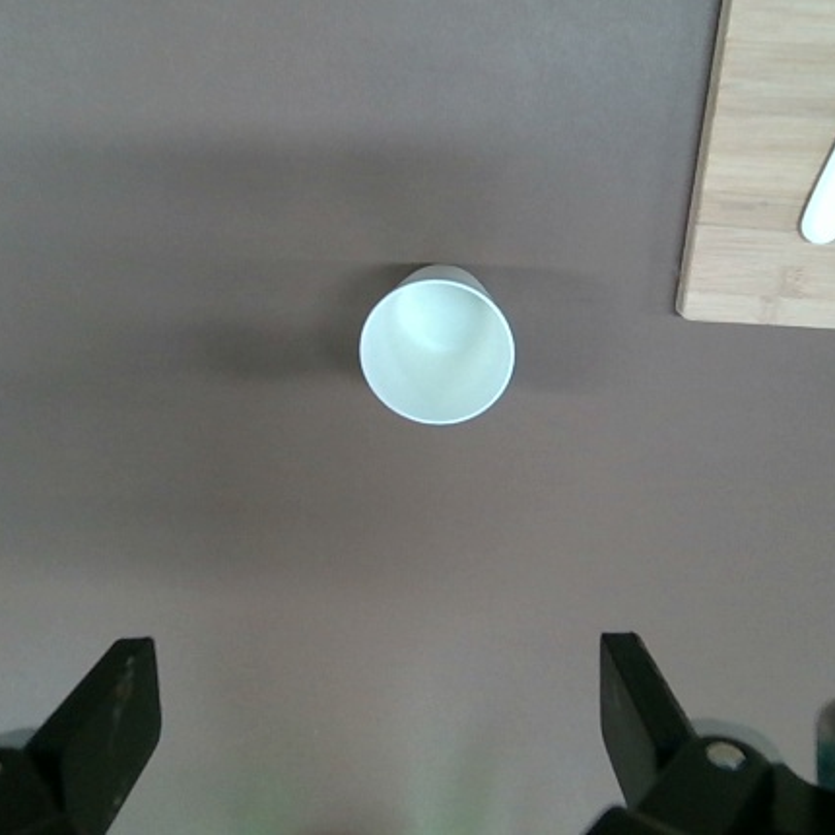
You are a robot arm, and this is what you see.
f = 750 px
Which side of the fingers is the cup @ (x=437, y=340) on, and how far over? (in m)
right 0.020
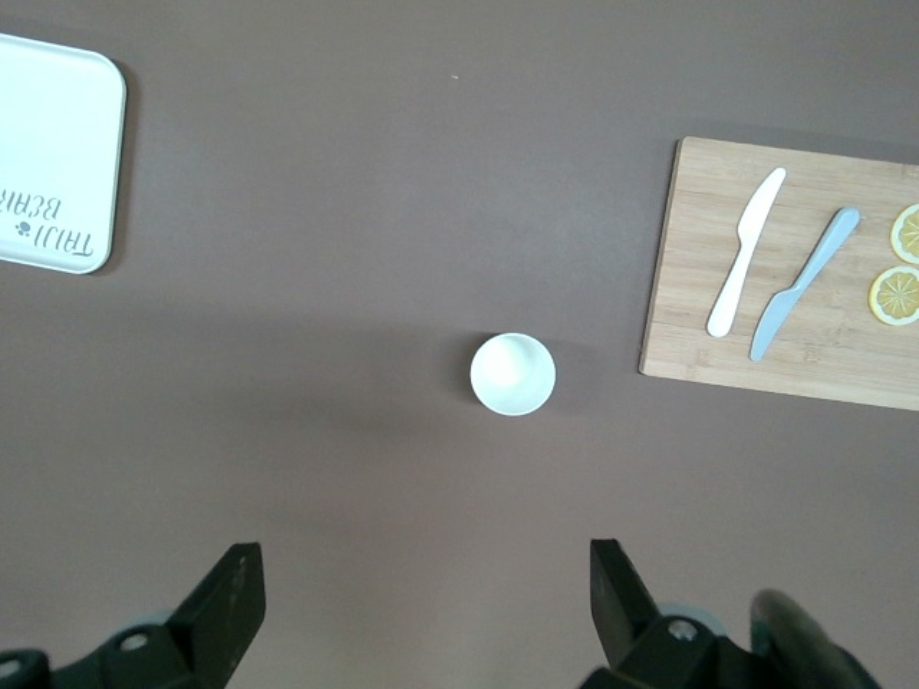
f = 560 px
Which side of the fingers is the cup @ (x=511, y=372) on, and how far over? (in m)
right 0.065
